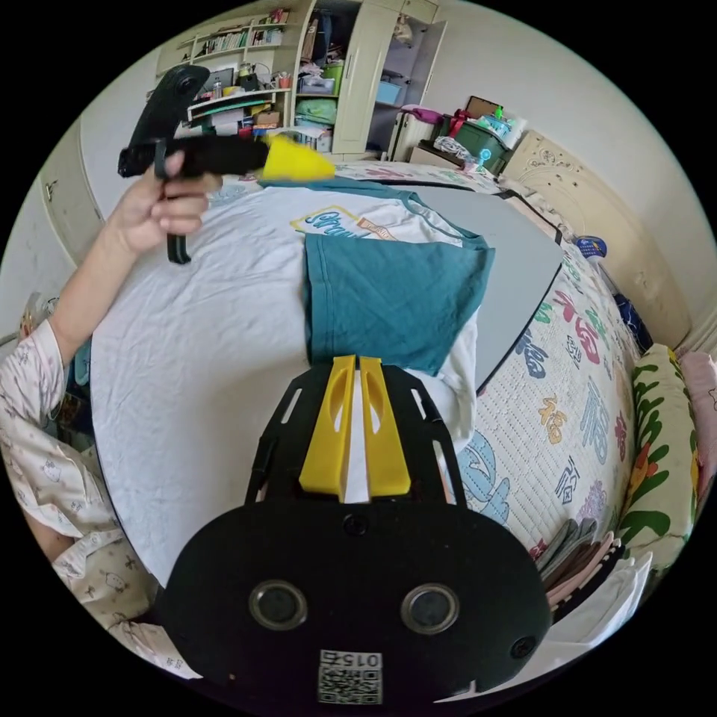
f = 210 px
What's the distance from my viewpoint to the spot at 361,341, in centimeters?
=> 31.6 centimeters
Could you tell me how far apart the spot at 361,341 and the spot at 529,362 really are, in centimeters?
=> 39.2 centimeters
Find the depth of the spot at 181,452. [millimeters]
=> 216 millimeters
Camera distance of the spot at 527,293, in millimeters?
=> 489 millimeters
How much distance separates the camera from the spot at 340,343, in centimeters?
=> 30.9 centimeters
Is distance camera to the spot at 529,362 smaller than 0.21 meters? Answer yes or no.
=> No
